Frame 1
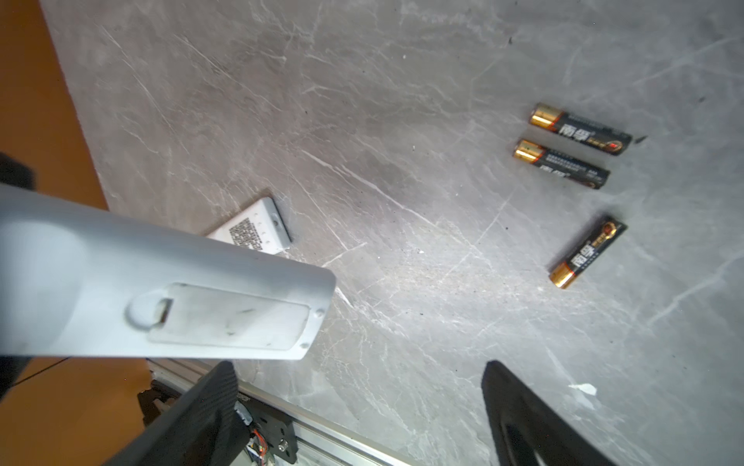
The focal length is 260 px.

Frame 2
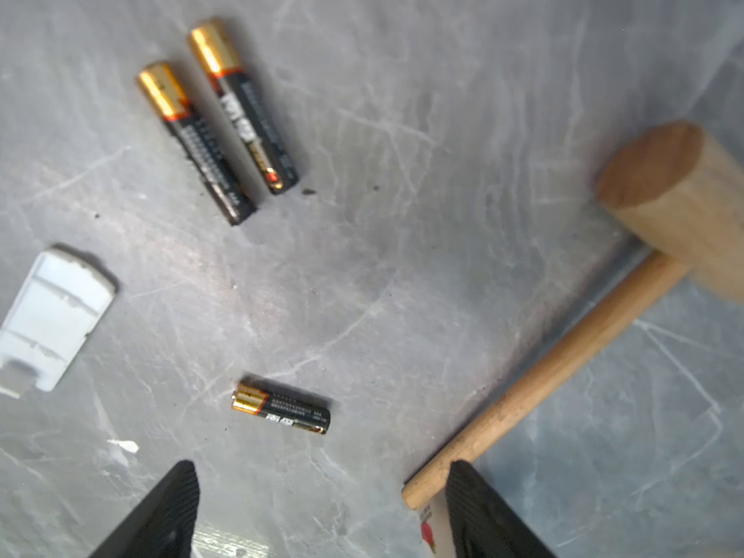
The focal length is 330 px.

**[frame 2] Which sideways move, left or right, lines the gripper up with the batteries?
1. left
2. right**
1. left

